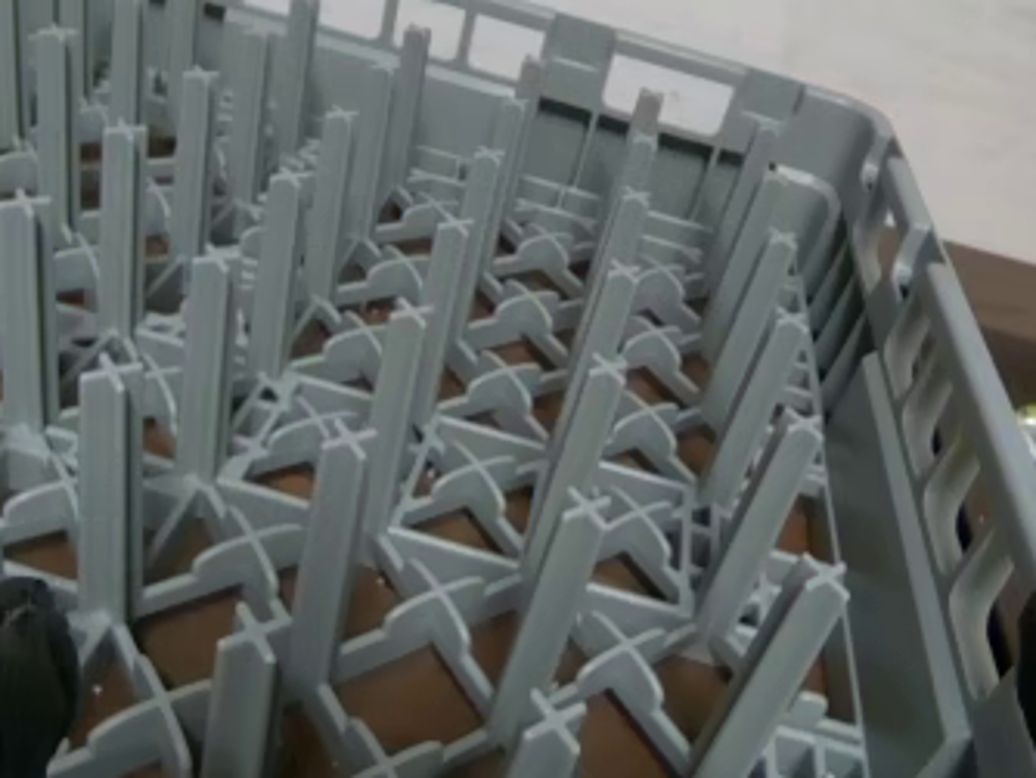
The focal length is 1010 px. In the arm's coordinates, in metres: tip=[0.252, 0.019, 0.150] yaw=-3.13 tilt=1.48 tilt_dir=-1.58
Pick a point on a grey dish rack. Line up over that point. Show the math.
Grey dish rack: pixel (10, 209)
Where the gripper would land: below the image
Gap right in the image: about -0.123 m
Gap up in the image: about 0.170 m
Image right, in the arm's axes = (cos(yaw), sin(yaw)) = (cos(-3.13), sin(-3.13)) = (-1.000, -0.012)
Image up, in the arm's axes = (-sin(yaw), cos(yaw)) = (0.012, -1.000)
Move = gap right * image right + gap up * image up = -0.123 * (-1.000, -0.012) + 0.170 * (0.012, -1.000) = (0.125, -0.169) m
Goal = tip + move = (0.252, 0.019) + (0.125, -0.169) = (0.377, -0.150) m
Distance to move = sqrt(0.125^2 + (-0.169)^2) = 0.210 m
Lined up to begin with (within 0.02 m)? 0.210 >= 0.02, so no
